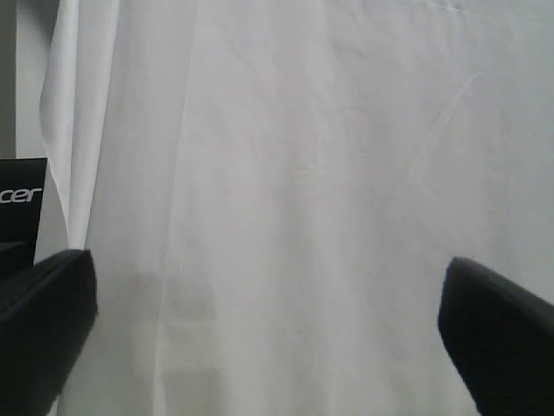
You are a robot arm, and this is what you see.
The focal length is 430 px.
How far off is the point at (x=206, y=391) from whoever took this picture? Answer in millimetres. Roughly 640mm.
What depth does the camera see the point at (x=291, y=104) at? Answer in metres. Depth: 0.636m.
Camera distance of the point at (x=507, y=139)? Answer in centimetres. Around 69.7cm.
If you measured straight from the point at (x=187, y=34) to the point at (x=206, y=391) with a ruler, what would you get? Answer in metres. Around 0.511m, point to point.
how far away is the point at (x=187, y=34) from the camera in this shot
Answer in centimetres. Somewhere near 60.1cm.
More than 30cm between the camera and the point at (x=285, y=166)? yes
